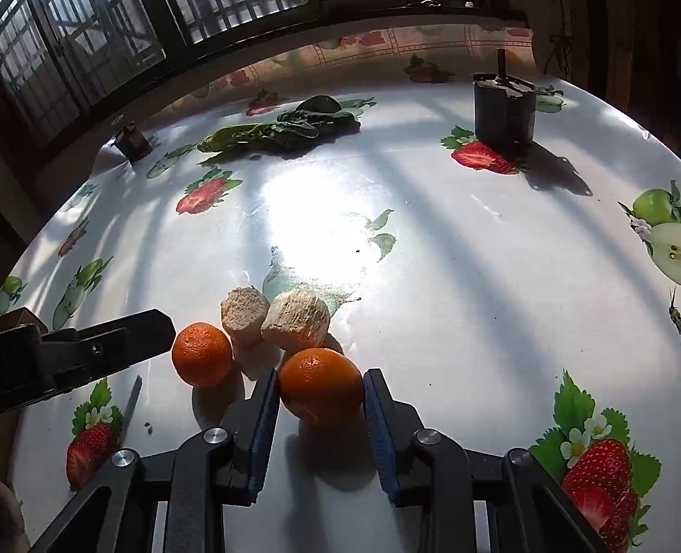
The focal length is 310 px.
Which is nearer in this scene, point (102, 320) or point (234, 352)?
point (234, 352)

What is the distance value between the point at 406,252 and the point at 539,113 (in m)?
0.279

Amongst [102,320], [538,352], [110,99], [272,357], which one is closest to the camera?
[538,352]

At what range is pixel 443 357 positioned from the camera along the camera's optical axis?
0.428ft

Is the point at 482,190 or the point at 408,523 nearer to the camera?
the point at 408,523

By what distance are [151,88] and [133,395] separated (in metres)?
1.340

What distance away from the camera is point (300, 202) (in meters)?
0.230

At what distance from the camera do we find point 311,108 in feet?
1.010

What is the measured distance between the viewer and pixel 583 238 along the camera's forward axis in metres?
0.155

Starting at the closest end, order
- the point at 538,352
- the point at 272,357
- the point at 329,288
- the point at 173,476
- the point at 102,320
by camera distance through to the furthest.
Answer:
1. the point at 173,476
2. the point at 538,352
3. the point at 272,357
4. the point at 329,288
5. the point at 102,320

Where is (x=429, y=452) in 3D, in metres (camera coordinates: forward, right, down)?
(0.068, 0.024, 0.044)

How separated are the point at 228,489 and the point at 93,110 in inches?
73.39

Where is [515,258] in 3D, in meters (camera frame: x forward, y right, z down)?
(0.156, 0.099, -0.011)

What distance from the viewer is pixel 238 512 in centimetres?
9.9

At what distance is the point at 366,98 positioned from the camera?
0.368 metres

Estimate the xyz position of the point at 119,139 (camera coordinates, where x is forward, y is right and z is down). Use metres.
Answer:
(0.458, -0.426, -0.280)

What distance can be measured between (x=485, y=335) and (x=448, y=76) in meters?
0.427

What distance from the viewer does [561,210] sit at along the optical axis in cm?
17.3

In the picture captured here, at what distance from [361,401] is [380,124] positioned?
0.932ft

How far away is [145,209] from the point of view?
11.88 inches

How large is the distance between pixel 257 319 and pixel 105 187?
1.702 ft

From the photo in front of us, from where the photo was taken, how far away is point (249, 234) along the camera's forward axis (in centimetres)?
21.7

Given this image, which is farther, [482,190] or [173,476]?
[482,190]
